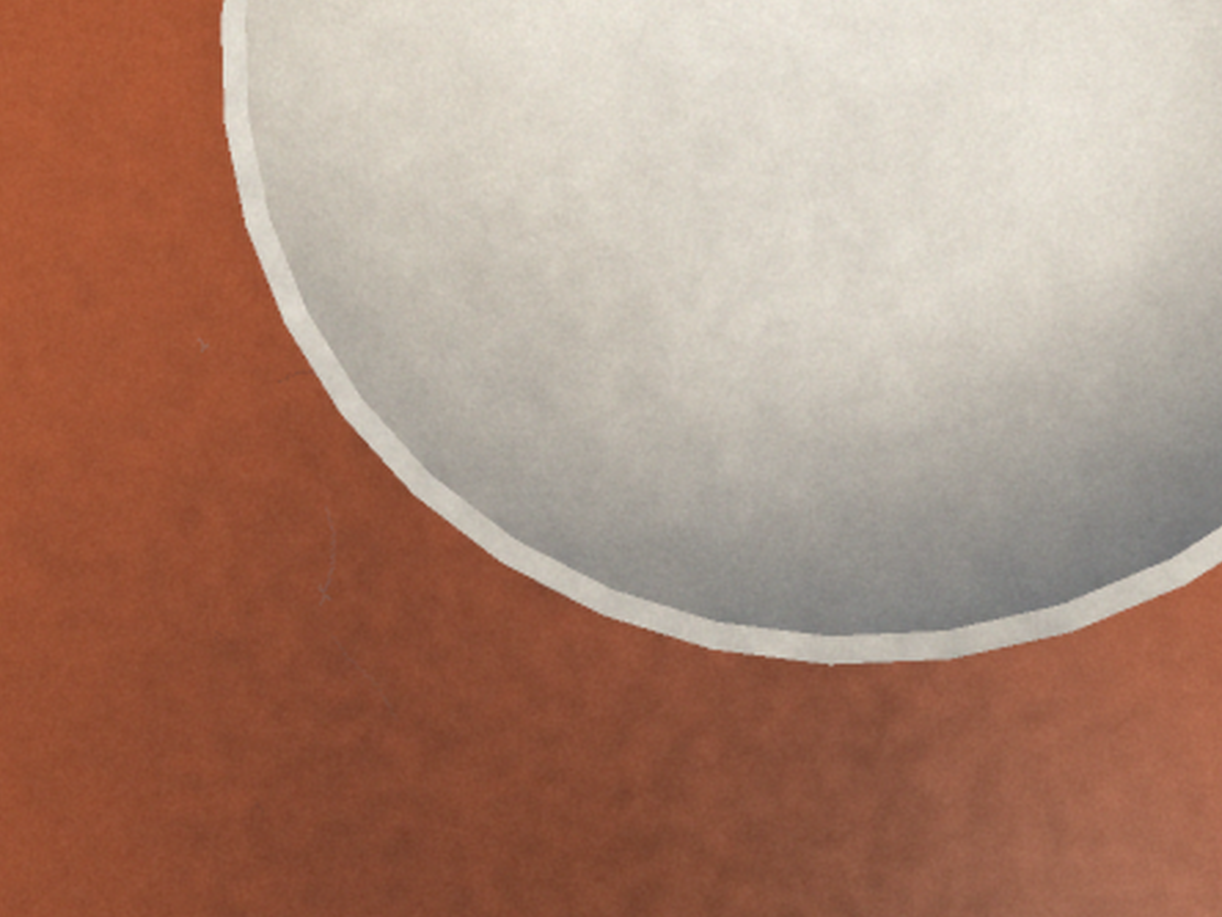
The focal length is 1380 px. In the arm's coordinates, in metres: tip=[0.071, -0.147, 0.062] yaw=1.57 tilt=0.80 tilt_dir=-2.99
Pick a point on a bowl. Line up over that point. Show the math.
Bowl: at (873, 172)
Going straight down, the gripper lands at: (722, 658)
Offset right in the picture: about 0.021 m
Offset up in the picture: about 0.067 m
Picture right, in the arm's axes = (cos(yaw), sin(yaw)) = (cos(1.57), sin(1.57)) = (0.001, 1.000)
Picture up, in the arm's axes = (-sin(yaw), cos(yaw)) = (-1.000, 0.001)
Move = offset right * picture right + offset up * picture up = 0.021 * (0.001, 1.000) + 0.067 * (-1.000, 0.001) = (-0.067, 0.021) m
Goal = tip + move = (0.071, -0.147) + (-0.067, 0.021) = (0.004, -0.126) m
Length of the move = sqrt((-0.067)^2 + 0.021^2) = 0.070 m
Lined up to begin with (within 0.02 m)? 0.070 >= 0.02, so no
